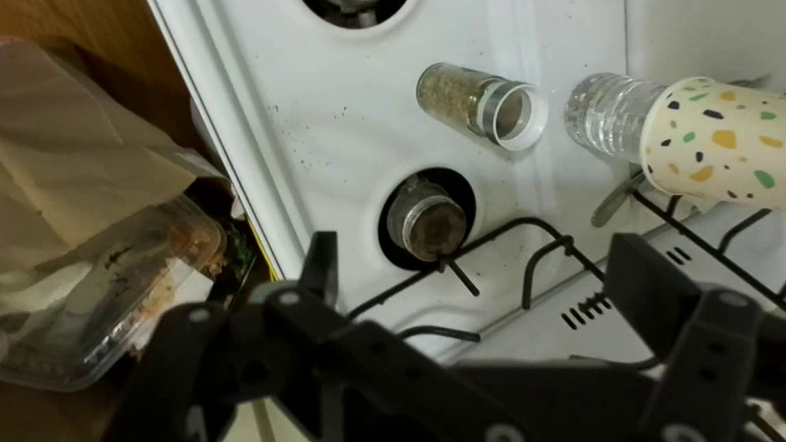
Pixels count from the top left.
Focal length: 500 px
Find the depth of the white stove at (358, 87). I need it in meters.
0.382m.
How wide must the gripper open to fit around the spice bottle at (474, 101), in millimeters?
43mm.
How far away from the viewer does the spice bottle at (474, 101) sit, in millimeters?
341mm.
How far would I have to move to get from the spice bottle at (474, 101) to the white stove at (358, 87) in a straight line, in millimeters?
92mm.
